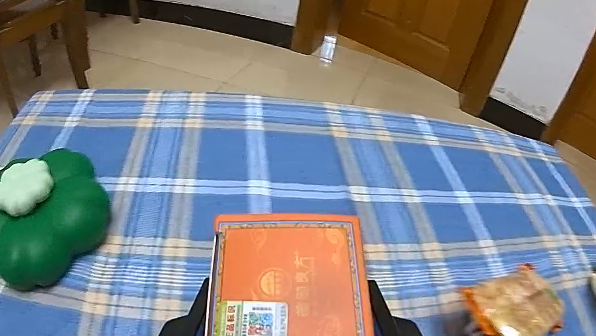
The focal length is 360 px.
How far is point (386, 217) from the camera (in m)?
0.226
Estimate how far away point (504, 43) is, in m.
1.289
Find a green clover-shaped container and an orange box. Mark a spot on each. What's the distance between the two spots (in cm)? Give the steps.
Green clover-shaped container: pixel (28, 251), depth ≈ 14.2 cm
Orange box: pixel (287, 319), depth ≈ 8.6 cm
Difference in the image plane ≈ 13.1 cm
Depth difference = 14.2 − 8.6 = 5.6 cm
Straight-line distance = √(difference in the image plane² + depth difference²) = √(13.1² + 5.6²) = 14.2 cm
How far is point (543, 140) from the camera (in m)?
1.482
